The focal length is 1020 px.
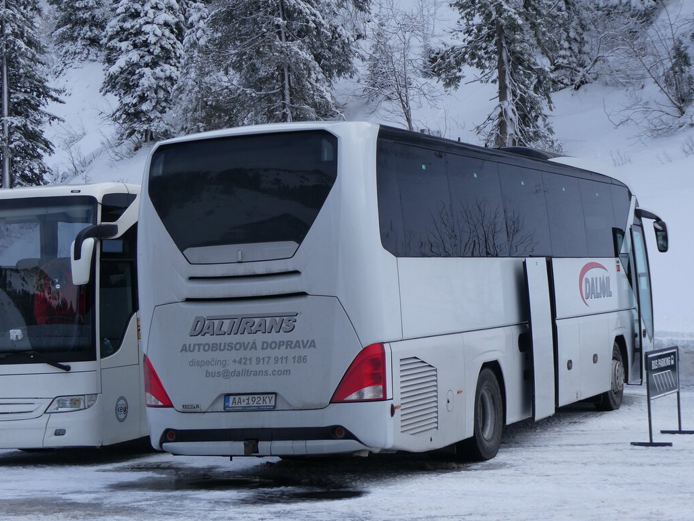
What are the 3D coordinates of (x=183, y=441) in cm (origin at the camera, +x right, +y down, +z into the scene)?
(-149, 165, 931)

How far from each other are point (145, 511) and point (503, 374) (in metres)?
4.54

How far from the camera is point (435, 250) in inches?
390

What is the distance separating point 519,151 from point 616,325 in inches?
130

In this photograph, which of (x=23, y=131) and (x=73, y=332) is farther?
(x=23, y=131)

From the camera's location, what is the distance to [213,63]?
133 ft

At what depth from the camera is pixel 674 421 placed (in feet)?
43.5

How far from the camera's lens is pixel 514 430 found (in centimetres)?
1335

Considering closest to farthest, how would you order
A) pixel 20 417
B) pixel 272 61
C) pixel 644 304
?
pixel 20 417 < pixel 644 304 < pixel 272 61

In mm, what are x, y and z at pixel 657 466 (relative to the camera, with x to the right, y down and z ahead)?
(2981, 1980, 9776)

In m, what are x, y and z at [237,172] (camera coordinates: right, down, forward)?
(-1.00, -0.80, 9.29)

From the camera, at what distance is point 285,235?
8951 millimetres

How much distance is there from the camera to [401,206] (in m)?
9.46

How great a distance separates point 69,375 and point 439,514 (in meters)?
5.28

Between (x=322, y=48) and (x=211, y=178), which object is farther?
(x=322, y=48)

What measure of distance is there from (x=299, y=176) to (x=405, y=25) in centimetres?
3635

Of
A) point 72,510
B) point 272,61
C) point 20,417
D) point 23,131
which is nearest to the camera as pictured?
point 72,510

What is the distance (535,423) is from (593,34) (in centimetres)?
3673

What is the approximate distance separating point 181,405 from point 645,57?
40531mm

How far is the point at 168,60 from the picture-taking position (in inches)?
2040

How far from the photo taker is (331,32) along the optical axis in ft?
137

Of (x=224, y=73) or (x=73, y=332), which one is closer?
(x=73, y=332)

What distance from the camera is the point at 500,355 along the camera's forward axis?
11.1 m
